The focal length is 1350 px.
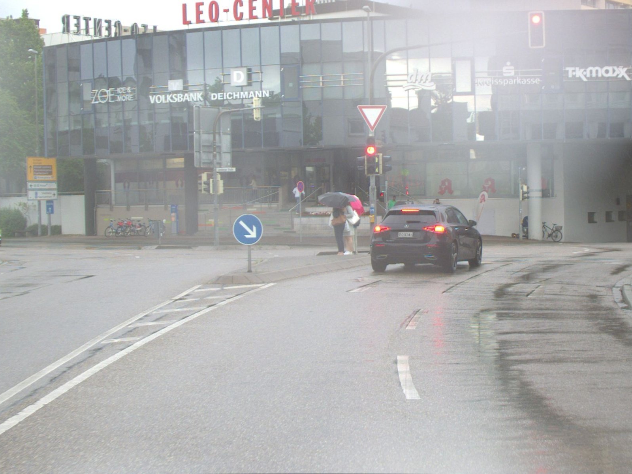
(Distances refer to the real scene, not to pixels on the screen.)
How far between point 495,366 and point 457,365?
0.36m

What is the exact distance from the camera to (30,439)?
883 cm

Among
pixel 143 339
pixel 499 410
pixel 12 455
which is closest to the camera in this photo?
pixel 12 455

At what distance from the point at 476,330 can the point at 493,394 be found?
5573 millimetres

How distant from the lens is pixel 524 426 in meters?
9.45

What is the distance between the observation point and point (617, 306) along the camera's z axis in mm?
20715

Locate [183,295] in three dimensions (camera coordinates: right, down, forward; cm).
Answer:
(-217, 95, 2218)

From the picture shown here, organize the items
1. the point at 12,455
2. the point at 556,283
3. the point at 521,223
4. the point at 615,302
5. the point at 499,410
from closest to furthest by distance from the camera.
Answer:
the point at 12,455 < the point at 499,410 < the point at 615,302 < the point at 556,283 < the point at 521,223

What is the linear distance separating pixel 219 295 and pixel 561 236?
193ft

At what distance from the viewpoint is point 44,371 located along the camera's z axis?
12585 millimetres

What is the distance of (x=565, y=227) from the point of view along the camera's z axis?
78.5 meters

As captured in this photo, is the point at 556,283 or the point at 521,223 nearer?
the point at 556,283

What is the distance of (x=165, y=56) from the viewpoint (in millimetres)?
25672

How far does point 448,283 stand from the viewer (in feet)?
83.1

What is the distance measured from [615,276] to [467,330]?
11493 mm

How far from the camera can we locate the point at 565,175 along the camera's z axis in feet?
257

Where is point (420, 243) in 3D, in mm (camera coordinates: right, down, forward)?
(2179, 145, 28329)

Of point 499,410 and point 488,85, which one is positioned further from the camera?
point 488,85

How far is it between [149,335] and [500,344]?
4.02m

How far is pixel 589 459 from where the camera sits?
27.5 feet

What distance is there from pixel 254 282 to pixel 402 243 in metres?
4.77

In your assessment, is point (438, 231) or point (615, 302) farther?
point (438, 231)

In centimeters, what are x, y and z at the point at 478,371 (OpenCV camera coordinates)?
(151, 124, 1263)
